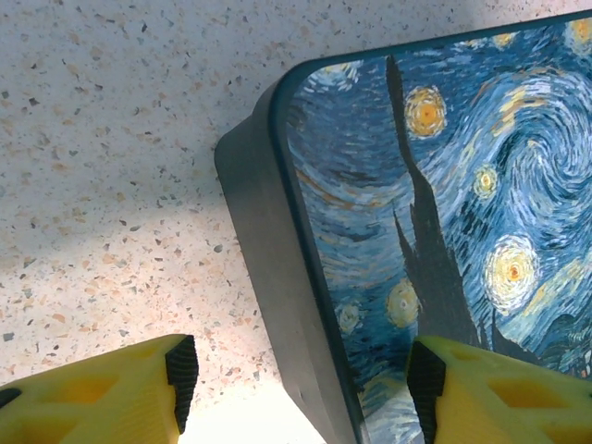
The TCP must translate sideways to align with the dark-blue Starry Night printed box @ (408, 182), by 25mm right.
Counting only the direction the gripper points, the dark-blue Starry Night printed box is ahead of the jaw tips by 14mm.
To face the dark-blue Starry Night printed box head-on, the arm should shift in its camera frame up.
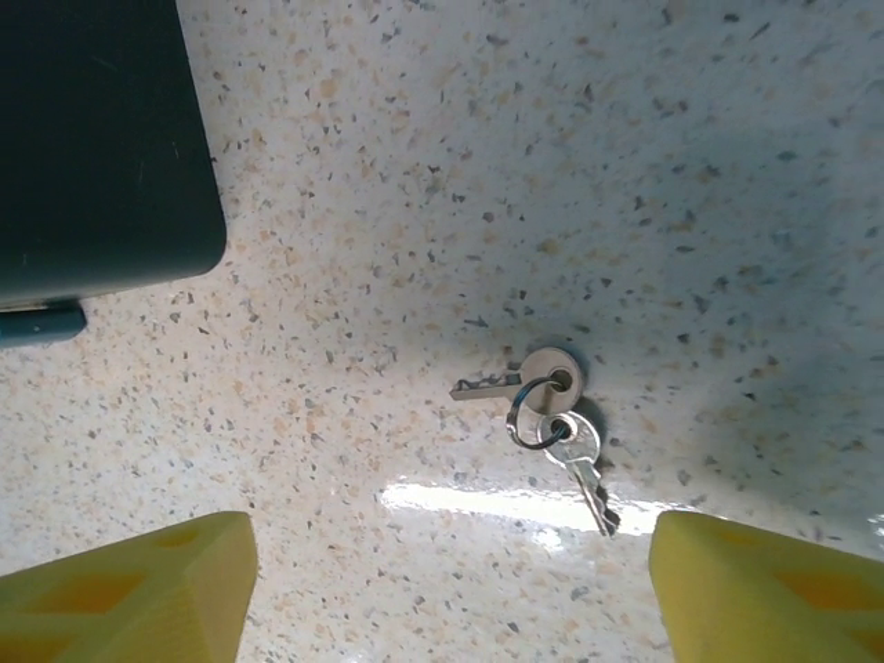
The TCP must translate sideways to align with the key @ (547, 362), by 20mm right.
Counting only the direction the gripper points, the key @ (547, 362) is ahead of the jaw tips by 31mm.
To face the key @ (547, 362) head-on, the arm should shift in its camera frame up.
